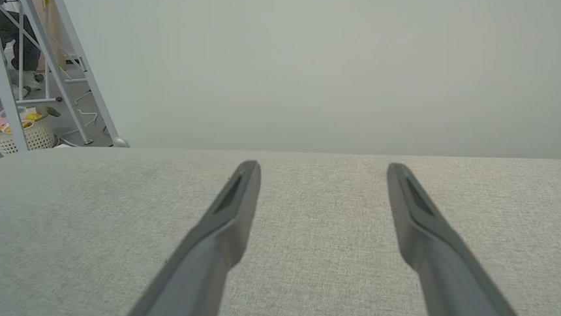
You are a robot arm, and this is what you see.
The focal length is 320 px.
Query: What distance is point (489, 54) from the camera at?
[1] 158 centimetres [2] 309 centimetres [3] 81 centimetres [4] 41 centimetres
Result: 4
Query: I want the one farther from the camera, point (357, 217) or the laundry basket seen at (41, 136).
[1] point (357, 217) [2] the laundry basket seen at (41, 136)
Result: 2
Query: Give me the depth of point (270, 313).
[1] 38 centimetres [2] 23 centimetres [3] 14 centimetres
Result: 2
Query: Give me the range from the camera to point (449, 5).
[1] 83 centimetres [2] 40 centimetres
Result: 2
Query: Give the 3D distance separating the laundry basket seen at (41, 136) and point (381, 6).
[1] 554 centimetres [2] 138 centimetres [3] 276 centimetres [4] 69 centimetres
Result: 2
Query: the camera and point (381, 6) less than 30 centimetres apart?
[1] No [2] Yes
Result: 1
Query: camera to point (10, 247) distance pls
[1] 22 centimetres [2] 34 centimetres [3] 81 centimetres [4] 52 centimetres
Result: 2
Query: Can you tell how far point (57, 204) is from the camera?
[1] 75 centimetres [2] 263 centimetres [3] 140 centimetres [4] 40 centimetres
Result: 4
